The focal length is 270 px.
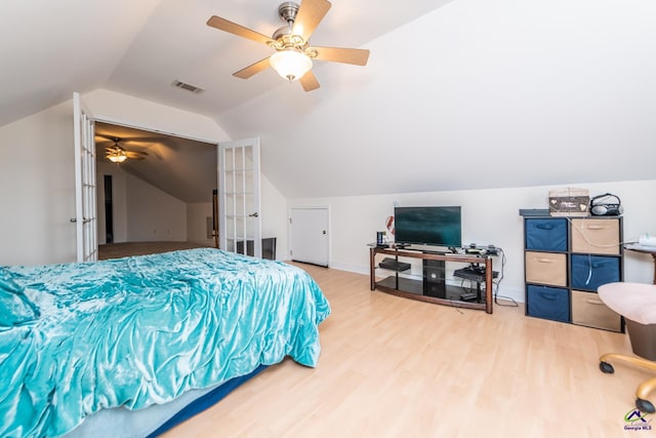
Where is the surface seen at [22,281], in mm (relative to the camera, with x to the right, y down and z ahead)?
(-1828, 374, 1625)

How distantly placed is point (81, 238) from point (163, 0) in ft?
7.13

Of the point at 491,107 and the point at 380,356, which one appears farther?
the point at 491,107

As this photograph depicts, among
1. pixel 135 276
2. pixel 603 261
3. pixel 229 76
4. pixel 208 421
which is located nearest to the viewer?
pixel 208 421

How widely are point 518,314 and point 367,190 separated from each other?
2406 mm

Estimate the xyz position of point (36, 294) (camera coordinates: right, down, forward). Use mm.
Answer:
(-1489, 387, 1389)

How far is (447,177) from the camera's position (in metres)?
3.33

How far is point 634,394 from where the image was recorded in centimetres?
154

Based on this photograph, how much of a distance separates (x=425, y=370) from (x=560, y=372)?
2.80 ft

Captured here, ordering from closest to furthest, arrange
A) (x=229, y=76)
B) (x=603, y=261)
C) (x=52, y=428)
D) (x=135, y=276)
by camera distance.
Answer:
(x=52, y=428), (x=135, y=276), (x=603, y=261), (x=229, y=76)

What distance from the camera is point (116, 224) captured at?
7734 millimetres

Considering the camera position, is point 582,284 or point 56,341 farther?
point 582,284

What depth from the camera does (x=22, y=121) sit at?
3031 mm

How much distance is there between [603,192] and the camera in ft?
8.70

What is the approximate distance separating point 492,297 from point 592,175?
1.51 metres

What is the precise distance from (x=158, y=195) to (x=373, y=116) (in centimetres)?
767

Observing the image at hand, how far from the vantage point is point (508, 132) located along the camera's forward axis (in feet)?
8.37

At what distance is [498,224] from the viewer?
3164 mm

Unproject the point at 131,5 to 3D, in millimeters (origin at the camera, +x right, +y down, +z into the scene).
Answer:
(-1312, -1425, 1818)

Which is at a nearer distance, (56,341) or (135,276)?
(56,341)

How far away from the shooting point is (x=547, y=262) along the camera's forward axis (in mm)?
2557

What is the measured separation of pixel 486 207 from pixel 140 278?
11.4 feet

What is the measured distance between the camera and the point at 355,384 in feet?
5.53
